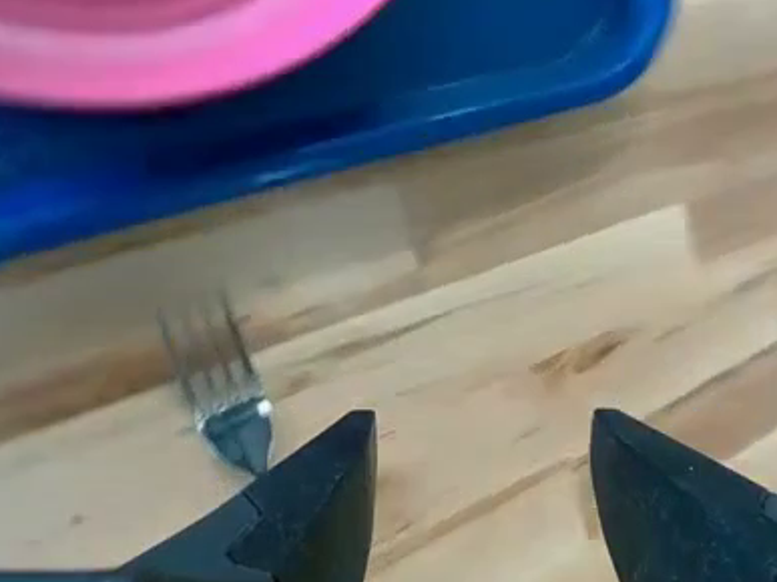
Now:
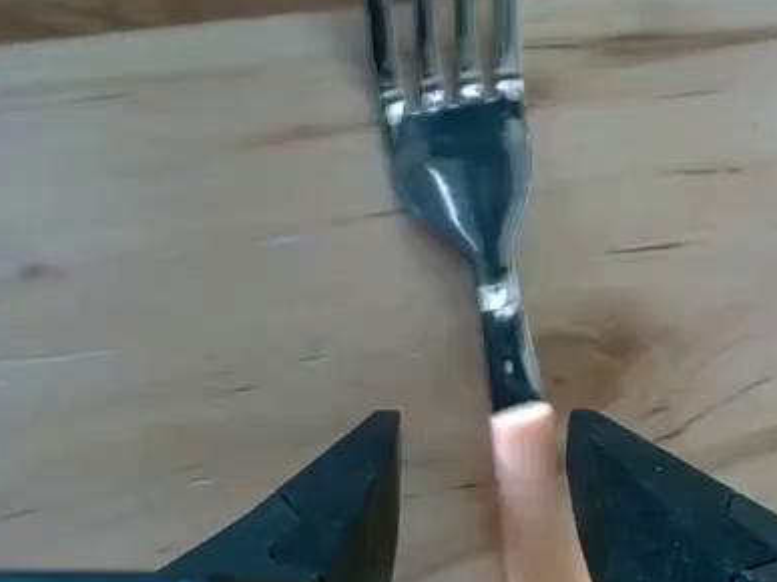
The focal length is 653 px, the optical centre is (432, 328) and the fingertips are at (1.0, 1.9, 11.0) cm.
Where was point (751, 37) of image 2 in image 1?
[404, 331]
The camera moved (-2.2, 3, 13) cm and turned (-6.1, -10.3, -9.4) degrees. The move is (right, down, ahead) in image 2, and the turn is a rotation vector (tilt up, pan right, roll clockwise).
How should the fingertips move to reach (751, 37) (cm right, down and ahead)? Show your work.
In image 1: (404, 331)
Lens distortion: small
Without the rotation = (404, 331) rotated by (6.1, 10.3, 9.4) degrees = (527, 266)
Parallax in y = 266 - 37 = 229 px
Pixels from centre = 266 - 328 = -62 px
Depth = (focal length × move down - pixels from centre × move ahead) / parallax = (653 × 3 - (-62) × 13) / 229 = (1959 - (-806)) / 229 = 2765 / 229 = 12.1 cm
Right of the camera = (x - centre x) × depth / focal length = (751 - 432) × 12.1 / 653 = 5.9 cm
Down from the camera = (y - centre y) × depth / focal length = (37 - 328) × 12.1 / 653 = -5.4 cm
From the fingertips = (right, down, depth) - fingertips = (5.9, -5.4, 12.1) - (1.0, 1.9, 11.0) = (4.9, -7.3, 1.1) cm
Between the fingers? no
